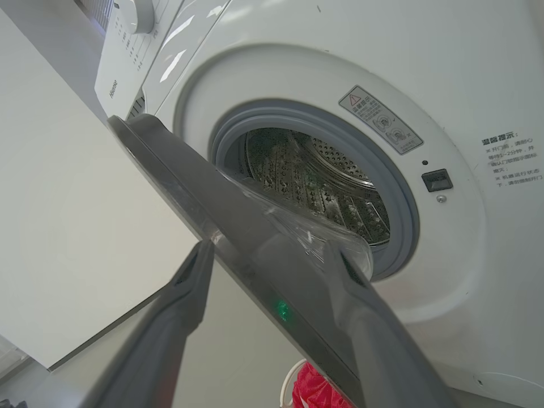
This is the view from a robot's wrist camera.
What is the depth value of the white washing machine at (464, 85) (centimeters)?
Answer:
18.7 cm
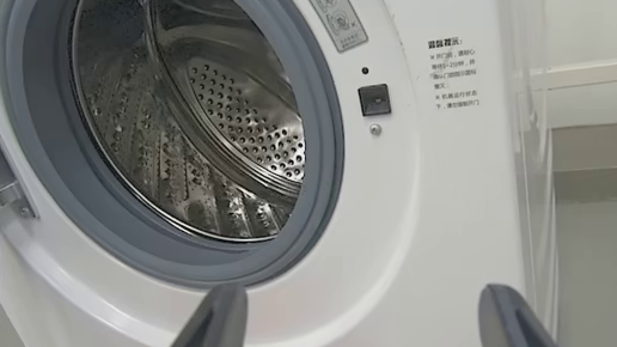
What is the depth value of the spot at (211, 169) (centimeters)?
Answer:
78.9 cm
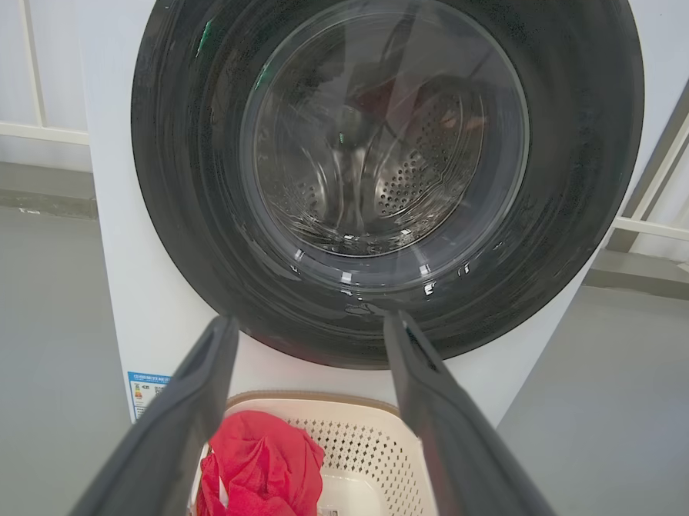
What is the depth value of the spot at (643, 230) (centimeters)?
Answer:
140.4 cm
